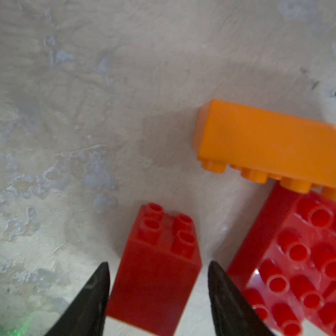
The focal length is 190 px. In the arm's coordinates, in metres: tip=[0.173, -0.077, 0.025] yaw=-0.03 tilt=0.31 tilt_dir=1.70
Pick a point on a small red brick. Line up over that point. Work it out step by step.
Small red brick: pixel (155, 279)
Going straight down, the gripper lands at: (159, 269)
Offset right in the image ~ -0.001 m
Offset up in the image ~ 0.008 m (measured parallel to the ground, though from here the point appears below the landing spot)
Image right, in the arm's axes = (cos(yaw), sin(yaw)) = (cos(-0.03), sin(-0.03)) = (1.000, -0.030)
Image up, in the arm's axes = (-sin(yaw), cos(yaw)) = (0.030, 1.000)
Move = offset right * image right + offset up * image up = -0.001 * (1.000, -0.030) + 0.008 * (0.030, 1.000) = (-0.001, 0.008) m
New position = tip + move = (0.173, -0.077) + (-0.001, 0.008) = (0.172, -0.069) m
Distance to move = sqrt((-0.001)**2 + 0.008**2) = 0.008 m
Lined up to begin with (within 0.02 m)? 0.008 < 0.02, so yes
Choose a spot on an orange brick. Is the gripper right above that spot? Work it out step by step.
Orange brick: pixel (298, 148)
Going straight down, the gripper lands at: (159, 269)
Offset right in the image ~ 0.048 m
Offset up in the image ~ 0.058 m
Image right, in the arm's axes = (cos(yaw), sin(yaw)) = (cos(-0.03), sin(-0.03)) = (1.000, -0.030)
Image up, in the arm's axes = (-sin(yaw), cos(yaw)) = (0.030, 1.000)
Move = offset right * image right + offset up * image up = 0.048 * (1.000, -0.030) + 0.058 * (0.030, 1.000) = (0.050, 0.057) m
New position = tip + move = (0.173, -0.077) + (0.050, 0.057) = (0.223, -0.020) m
Distance to move = sqrt(0.050**2 + 0.057**2) = 0.076 m
Lined up (within 0.02 m)? 0.076 >= 0.02, so no
